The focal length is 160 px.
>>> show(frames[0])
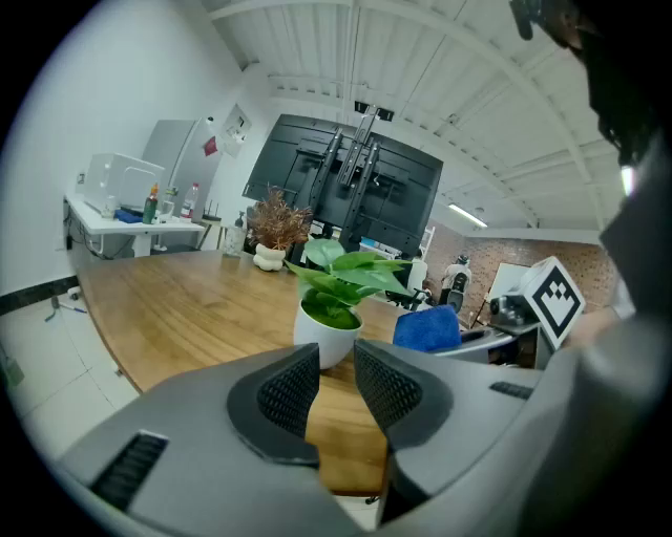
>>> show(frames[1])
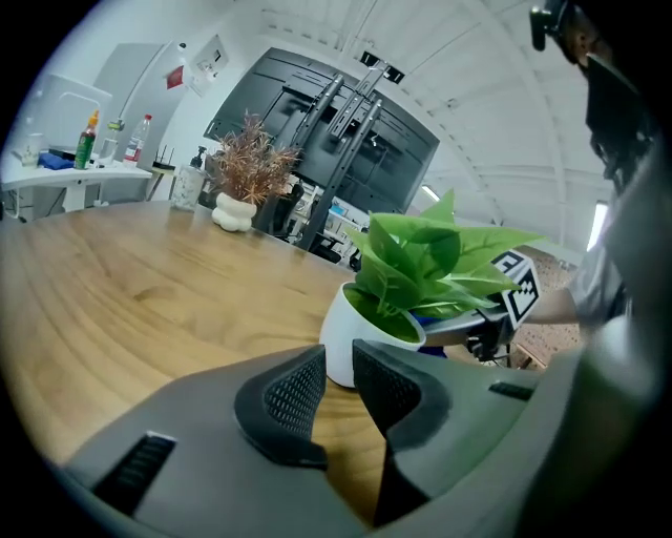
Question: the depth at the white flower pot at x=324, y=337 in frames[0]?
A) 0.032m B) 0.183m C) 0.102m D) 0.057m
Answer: B

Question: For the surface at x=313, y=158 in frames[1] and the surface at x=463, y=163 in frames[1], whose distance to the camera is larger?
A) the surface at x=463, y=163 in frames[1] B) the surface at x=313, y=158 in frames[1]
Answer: A

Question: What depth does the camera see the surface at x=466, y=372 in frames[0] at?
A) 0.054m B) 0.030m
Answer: A

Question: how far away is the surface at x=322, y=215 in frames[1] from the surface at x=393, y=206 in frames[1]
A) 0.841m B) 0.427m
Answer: B

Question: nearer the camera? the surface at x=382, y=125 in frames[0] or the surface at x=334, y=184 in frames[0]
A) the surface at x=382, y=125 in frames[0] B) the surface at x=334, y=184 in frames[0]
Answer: B

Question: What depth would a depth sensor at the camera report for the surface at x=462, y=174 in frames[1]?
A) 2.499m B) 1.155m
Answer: A

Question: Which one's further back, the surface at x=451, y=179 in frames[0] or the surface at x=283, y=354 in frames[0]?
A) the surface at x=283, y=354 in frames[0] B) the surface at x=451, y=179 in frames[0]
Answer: B

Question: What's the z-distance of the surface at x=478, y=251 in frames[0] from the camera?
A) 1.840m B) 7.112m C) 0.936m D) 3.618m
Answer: D

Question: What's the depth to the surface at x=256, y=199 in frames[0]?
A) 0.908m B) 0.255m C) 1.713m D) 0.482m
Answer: A

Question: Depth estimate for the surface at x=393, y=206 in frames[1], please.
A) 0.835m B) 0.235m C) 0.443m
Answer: A

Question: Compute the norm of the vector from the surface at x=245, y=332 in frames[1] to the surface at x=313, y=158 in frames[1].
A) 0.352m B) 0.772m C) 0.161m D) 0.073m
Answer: B

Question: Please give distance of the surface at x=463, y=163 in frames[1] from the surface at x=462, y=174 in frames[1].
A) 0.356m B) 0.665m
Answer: A

